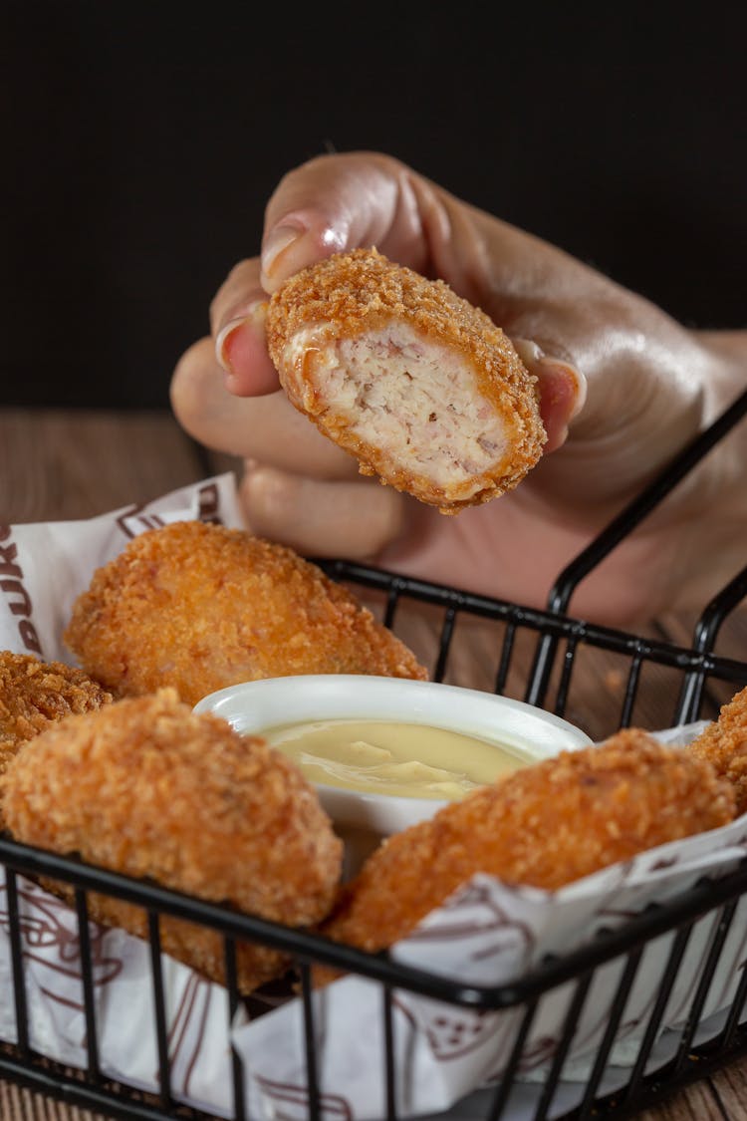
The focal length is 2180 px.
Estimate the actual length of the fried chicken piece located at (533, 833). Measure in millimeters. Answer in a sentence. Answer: The longest side of the fried chicken piece located at (533, 833) is approximately 66 mm.
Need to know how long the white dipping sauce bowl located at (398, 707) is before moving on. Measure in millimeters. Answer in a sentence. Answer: The longest visible dimension of the white dipping sauce bowl located at (398, 707) is 75 mm.
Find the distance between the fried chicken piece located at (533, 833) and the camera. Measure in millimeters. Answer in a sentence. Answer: Looking through the camera, the fried chicken piece located at (533, 833) is about 338 mm away.
